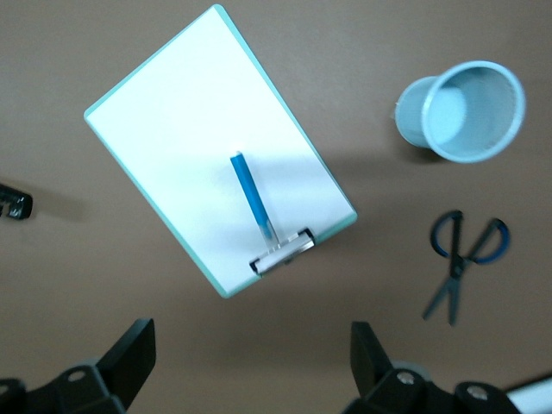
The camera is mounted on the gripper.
Q: Would you disagree or agree with calling it a mistake to say the light blue cup is right of the gripper from the camera's view?
(1) agree
(2) disagree
A: 2
Q: If the light blue cup were pushed a little toward the left edge of the frame, would it get farther from the centre?
(1) yes
(2) no
A: 2
